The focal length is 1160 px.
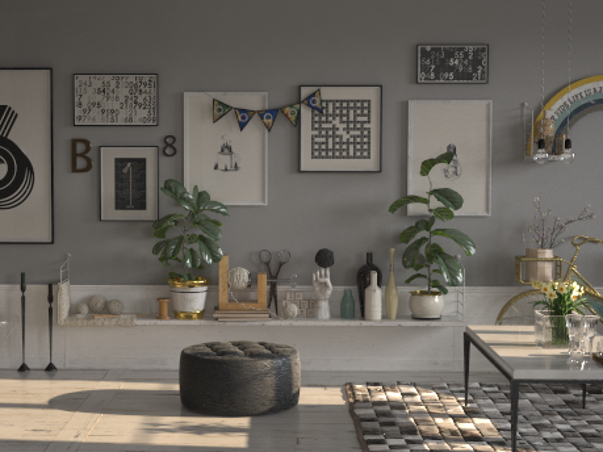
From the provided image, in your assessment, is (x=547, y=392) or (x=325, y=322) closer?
(x=547, y=392)

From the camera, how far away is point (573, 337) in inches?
225

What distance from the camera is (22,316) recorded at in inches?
317

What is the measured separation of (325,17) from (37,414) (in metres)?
3.35

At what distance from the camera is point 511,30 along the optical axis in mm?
8113

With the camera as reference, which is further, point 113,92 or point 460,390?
point 113,92

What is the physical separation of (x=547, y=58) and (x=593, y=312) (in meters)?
1.77

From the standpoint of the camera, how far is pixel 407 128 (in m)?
8.13

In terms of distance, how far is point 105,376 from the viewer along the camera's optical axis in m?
7.89

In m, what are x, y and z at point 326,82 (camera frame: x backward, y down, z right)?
(-8.11, -1.00, 0.17)

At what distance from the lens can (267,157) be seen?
812 centimetres

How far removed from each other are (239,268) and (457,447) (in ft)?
8.08

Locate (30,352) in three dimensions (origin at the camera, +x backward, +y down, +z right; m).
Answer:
(-8.19, 0.90, -1.92)

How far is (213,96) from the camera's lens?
8.08m

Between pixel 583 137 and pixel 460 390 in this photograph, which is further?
pixel 583 137

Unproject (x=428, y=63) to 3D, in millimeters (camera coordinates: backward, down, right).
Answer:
(-8094, -1124, 880)

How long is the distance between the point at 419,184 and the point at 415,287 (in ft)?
2.35

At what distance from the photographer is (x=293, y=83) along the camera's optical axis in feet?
26.6

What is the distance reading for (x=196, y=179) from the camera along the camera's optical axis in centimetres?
812

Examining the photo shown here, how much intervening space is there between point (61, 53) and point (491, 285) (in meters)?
3.43

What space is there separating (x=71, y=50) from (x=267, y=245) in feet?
6.34
